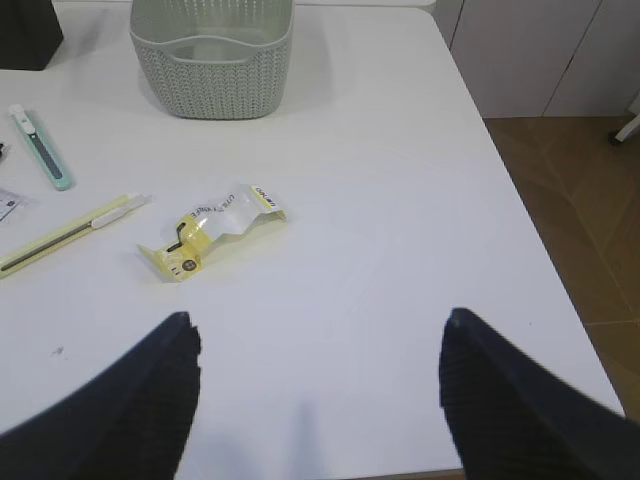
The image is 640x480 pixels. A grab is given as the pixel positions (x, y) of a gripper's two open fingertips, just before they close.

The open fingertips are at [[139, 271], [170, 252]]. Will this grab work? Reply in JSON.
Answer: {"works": true}

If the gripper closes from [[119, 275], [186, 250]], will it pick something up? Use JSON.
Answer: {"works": false, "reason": "blocked"}

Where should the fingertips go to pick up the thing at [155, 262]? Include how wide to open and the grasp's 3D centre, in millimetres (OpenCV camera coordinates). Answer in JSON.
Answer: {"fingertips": [[133, 272], [174, 254]], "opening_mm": 33, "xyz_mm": [-134, 33, 392]}

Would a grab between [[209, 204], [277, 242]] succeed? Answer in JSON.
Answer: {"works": true}

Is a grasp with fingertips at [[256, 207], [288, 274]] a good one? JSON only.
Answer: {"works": false, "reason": "finger_hits_object"}

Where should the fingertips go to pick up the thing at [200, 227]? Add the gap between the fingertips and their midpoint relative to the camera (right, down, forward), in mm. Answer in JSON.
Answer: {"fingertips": [[214, 196], [245, 260]], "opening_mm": 75, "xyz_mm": [-79, 4, 416]}

